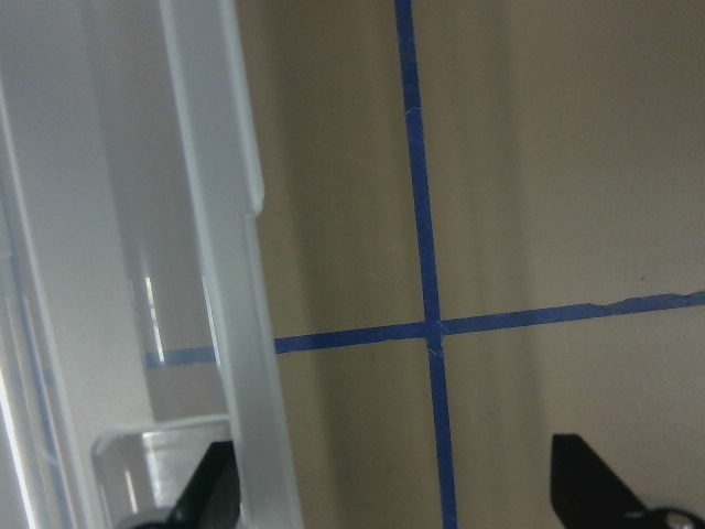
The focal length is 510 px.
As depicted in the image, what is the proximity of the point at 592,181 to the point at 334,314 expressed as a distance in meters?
0.178

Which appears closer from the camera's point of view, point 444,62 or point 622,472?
point 444,62

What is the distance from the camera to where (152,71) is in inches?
11.73

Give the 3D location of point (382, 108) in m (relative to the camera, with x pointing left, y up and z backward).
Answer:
(-0.017, 0.093, -0.305)

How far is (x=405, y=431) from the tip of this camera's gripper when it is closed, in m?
0.178

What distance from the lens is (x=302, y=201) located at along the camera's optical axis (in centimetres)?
31.0

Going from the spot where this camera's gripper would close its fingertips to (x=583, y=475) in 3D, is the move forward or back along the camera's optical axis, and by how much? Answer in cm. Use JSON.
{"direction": "back", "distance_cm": 3.5}

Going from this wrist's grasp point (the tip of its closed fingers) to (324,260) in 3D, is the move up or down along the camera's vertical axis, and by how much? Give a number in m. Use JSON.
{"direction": "up", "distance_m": 0.060}

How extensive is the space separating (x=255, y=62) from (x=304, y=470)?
0.254 metres

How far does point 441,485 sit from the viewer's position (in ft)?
1.096

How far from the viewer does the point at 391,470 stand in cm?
33.2

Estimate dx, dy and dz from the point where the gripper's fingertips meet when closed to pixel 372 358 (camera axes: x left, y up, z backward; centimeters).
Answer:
(0.0, -0.2, -16.3)

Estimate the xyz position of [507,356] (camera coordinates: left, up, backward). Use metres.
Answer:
(-0.097, -0.058, -0.326)

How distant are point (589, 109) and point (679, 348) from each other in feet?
0.537

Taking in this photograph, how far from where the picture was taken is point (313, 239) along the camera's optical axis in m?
0.313

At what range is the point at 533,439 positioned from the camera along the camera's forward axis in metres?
0.333

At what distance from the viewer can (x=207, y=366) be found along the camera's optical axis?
0.320 metres

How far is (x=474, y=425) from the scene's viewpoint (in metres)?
0.330

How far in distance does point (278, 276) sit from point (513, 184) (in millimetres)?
155

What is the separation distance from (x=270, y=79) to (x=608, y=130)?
0.206 meters

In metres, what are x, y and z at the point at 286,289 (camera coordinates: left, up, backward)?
(0.042, -0.015, -0.316)

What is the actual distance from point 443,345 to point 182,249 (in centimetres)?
17.2

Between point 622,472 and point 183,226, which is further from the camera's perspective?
point 622,472

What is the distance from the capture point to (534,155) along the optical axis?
31.1 cm
